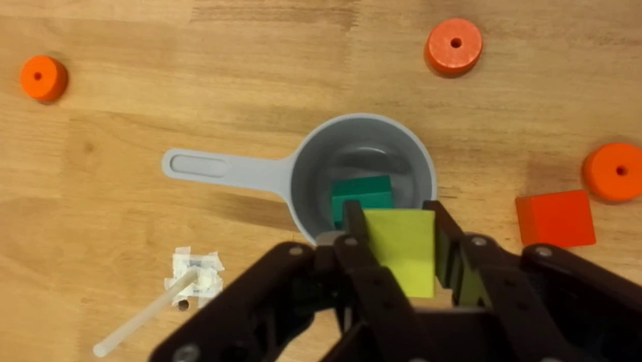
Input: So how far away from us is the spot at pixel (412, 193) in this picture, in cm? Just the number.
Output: 25.9
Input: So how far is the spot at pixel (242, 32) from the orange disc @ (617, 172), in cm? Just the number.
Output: 28.4
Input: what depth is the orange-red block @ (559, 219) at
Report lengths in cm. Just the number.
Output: 22.6
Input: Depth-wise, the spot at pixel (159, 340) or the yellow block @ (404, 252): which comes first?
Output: yellow block @ (404, 252)
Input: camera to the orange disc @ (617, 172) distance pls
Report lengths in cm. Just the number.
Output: 24.4
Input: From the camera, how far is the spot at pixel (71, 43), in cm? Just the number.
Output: 32.3
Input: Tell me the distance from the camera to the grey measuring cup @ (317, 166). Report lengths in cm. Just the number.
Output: 25.7
